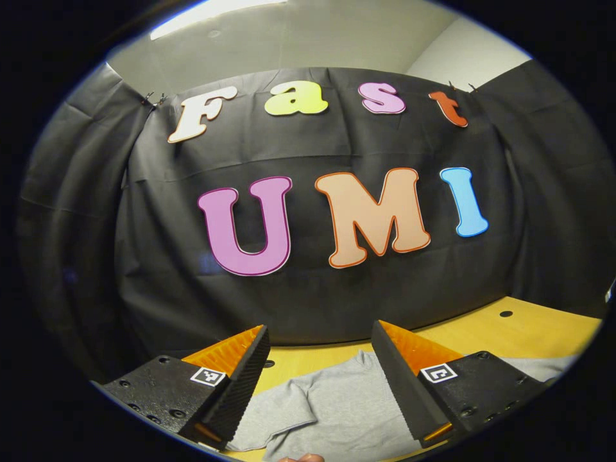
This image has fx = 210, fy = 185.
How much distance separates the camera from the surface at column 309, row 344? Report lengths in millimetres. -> 610
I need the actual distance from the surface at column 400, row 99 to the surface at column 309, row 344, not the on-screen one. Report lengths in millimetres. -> 1177
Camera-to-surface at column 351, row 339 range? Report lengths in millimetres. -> 588
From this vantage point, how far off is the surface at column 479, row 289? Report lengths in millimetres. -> 556
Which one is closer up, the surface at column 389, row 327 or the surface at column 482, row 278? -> surface at column 389, row 327
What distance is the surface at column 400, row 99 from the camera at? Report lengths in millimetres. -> 661
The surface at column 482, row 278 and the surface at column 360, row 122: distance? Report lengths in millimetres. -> 823
